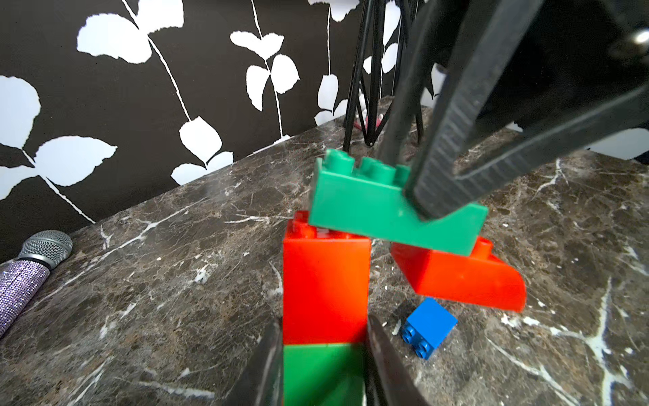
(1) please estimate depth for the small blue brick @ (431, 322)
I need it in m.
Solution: 0.22 m.
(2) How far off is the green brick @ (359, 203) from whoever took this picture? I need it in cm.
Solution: 8 cm.
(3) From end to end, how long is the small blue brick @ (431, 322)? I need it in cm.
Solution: 5 cm.
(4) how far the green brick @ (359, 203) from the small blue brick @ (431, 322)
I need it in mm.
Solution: 208 mm.
